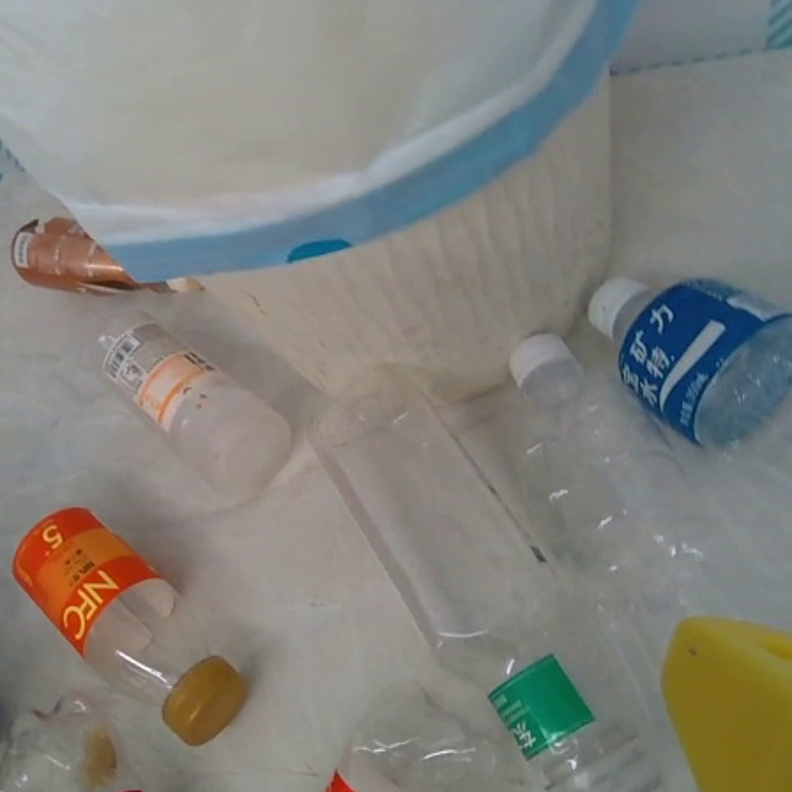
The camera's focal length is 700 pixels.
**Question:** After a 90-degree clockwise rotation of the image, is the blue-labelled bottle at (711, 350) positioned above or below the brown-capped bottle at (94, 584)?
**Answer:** below

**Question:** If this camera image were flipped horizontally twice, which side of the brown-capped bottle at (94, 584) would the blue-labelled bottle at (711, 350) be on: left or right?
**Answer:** right

